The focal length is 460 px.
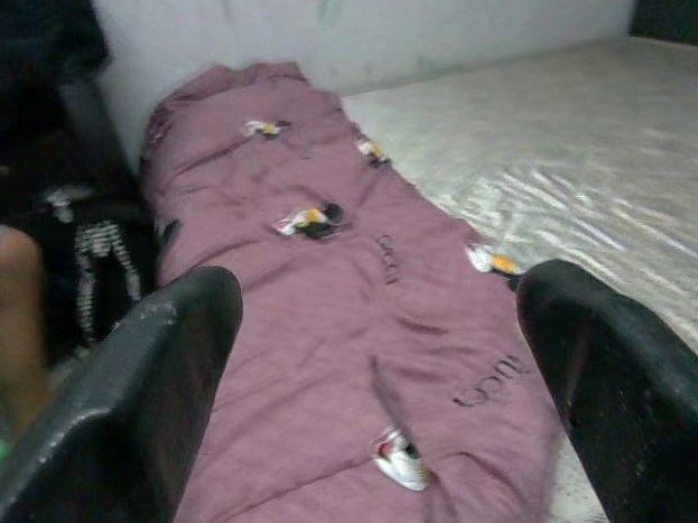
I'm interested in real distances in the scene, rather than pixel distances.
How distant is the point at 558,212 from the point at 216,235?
0.594 m

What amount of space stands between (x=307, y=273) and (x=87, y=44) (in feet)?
2.311

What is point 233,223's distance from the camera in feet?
2.712

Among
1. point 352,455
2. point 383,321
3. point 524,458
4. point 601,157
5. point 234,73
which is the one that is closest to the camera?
point 524,458

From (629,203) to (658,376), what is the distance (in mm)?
853

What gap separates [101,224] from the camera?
1.046 meters

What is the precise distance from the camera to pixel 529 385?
426 millimetres

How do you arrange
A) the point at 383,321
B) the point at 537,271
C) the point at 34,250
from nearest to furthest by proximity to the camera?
the point at 537,271, the point at 383,321, the point at 34,250

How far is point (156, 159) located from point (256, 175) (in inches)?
13.21

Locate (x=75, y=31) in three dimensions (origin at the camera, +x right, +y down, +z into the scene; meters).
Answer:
(-0.540, -0.454, 0.907)

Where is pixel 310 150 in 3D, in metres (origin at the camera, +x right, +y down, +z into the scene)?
(-0.085, -0.247, 1.021)

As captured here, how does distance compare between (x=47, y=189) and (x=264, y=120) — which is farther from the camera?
(x=264, y=120)

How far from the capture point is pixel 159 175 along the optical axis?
3.532ft

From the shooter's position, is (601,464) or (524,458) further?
(524,458)

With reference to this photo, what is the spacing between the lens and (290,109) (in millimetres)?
1228

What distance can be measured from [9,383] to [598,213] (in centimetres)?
110.7

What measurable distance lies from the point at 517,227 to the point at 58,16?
3.077 ft

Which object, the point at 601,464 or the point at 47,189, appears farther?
the point at 47,189

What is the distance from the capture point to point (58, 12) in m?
0.878

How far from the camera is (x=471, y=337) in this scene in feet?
1.598

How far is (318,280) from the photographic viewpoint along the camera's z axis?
0.662 meters

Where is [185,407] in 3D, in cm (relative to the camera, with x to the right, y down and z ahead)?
(-2.7, 2.4, 7.4)

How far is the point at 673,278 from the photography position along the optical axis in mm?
619
